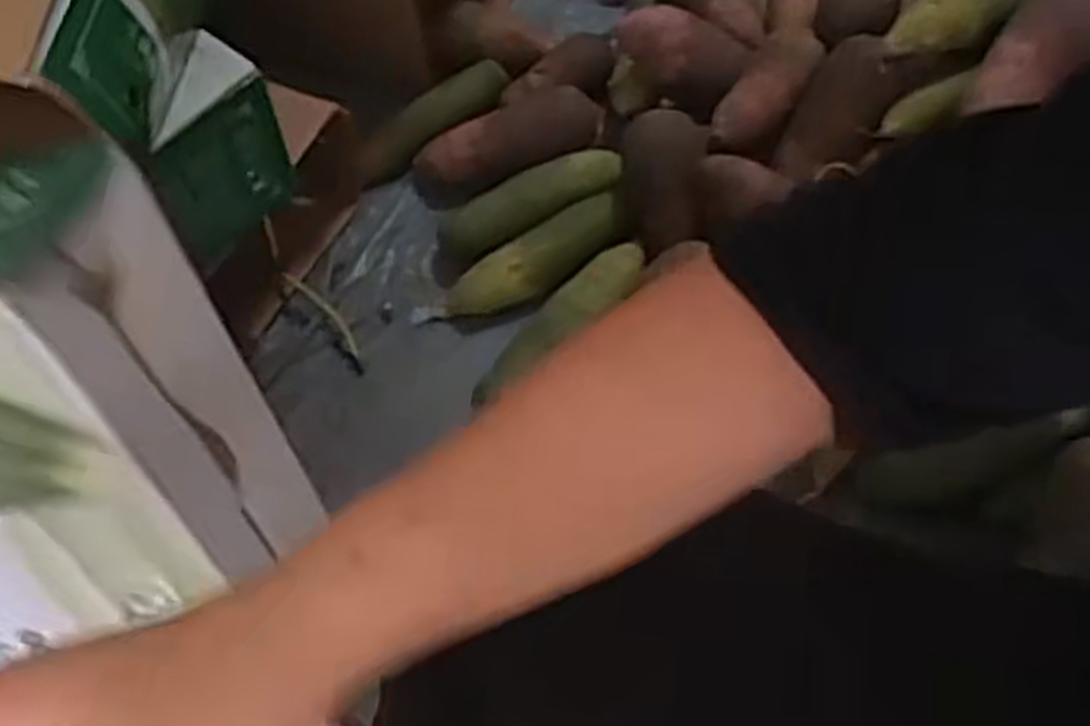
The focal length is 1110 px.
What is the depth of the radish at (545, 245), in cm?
98.3
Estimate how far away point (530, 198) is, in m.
1.01
